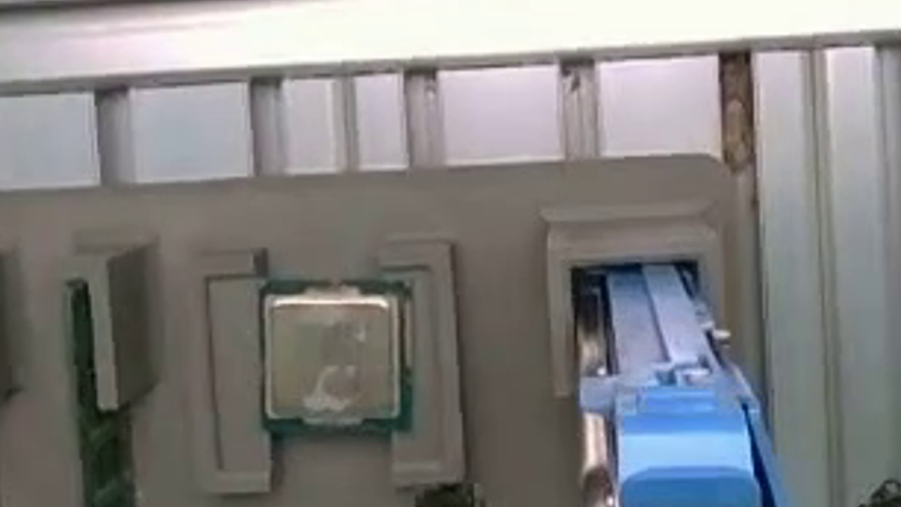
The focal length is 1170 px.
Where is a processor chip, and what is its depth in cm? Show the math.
Location: (331, 334)
Edges: (263, 353), (404, 353)
Apparent size = 404 − 263 = 141 px
Actual size ≈ 3.4 cm
Distance from the camera = focal length × actual size / apparent size = 1170 × 3.4 / 141 = 28.2 cm
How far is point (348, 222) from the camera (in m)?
0.29
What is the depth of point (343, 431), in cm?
29.0
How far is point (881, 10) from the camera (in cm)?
29.6
